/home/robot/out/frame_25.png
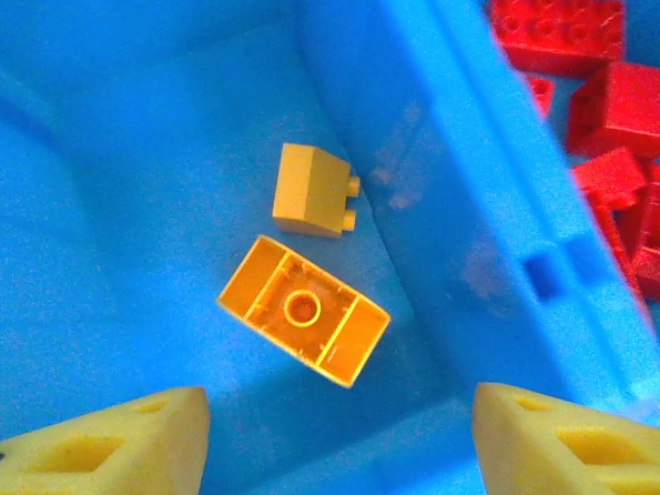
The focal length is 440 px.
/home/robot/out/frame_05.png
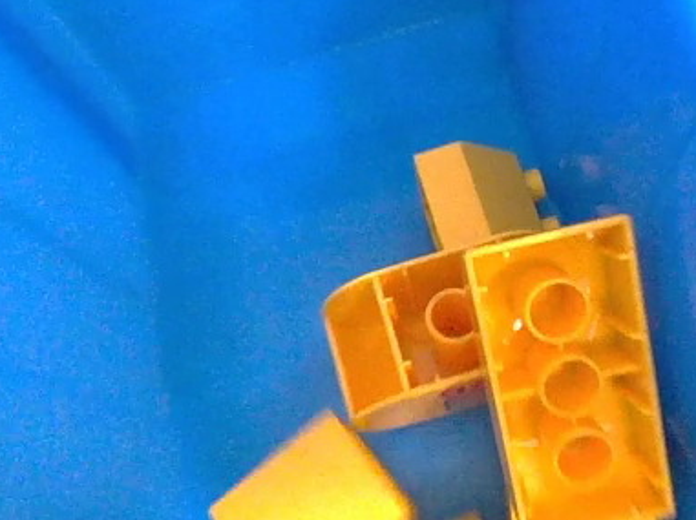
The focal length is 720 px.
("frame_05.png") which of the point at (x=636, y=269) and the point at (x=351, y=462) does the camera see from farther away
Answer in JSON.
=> {"value": "point at (x=351, y=462)"}
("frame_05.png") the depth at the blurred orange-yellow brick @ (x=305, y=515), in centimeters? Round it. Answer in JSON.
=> {"value_cm": 16}
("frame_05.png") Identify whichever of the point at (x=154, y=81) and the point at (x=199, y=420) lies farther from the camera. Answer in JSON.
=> {"value": "point at (x=154, y=81)"}
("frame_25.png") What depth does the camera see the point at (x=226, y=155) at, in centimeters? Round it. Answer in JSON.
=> {"value_cm": 21}
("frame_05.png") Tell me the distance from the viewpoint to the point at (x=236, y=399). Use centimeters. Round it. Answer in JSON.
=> {"value_cm": 21}
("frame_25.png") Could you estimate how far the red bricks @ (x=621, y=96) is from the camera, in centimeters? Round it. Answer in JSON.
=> {"value_cm": 19}
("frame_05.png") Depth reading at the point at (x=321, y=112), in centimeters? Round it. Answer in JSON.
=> {"value_cm": 24}
